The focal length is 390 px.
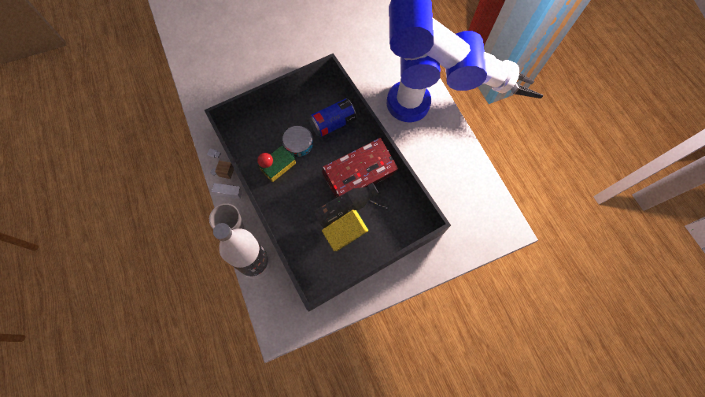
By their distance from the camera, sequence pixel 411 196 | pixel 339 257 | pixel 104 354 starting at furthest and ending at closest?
1. pixel 104 354
2. pixel 411 196
3. pixel 339 257

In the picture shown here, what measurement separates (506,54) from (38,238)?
225.1 cm

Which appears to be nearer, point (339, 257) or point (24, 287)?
point (339, 257)

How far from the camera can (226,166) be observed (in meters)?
1.051

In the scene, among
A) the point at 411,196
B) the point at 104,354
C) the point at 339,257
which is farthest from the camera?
the point at 104,354

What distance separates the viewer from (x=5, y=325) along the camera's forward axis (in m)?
1.617

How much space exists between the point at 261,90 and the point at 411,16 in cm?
47.7

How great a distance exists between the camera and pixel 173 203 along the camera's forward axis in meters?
1.821

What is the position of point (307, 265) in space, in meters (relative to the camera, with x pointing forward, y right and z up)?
(0.992, -0.114, -0.170)

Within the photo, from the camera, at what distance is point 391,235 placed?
1.025 meters

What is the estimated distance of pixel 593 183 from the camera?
6.238 ft

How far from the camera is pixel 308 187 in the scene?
1069 millimetres

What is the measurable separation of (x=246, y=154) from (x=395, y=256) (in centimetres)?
50.4

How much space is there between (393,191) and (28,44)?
2.181m

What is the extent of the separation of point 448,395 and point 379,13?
57.00 inches

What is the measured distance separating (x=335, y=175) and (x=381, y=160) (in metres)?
0.127

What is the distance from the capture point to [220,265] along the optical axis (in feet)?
5.653

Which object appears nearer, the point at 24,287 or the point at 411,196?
the point at 411,196

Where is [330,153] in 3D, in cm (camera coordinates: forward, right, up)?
(110.7, -6.3, 12.8)

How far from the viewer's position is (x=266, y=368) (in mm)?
1581

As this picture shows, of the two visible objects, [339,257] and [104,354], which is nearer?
[339,257]

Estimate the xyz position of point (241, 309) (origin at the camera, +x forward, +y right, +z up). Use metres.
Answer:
(1.660, -0.471, -0.468)

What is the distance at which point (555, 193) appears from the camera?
74.00 inches
